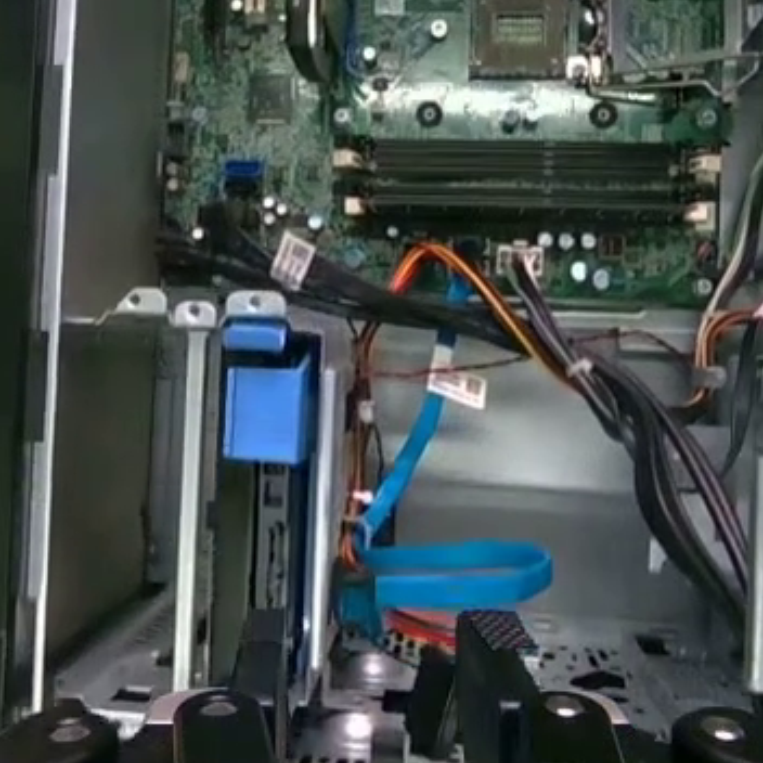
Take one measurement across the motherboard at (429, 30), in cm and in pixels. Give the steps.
Real size ≈ 24.3 cm
Edges: (177, 14), (737, 51)
Size in the image = √((737 − 177)² + (51 − 14)²) = 561 px
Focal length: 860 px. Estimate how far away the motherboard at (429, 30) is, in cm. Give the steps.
Distance = focal length × real size / size in the image = 860 × 24.3 / 561 = 37.3 cm
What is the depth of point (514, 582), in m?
0.249
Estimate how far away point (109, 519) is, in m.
0.346
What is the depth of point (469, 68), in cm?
37.9
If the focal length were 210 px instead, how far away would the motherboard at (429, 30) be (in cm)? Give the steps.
Distance = focal length × real size / size in the image = 210 × 24.3 / 561 = 9.1 cm
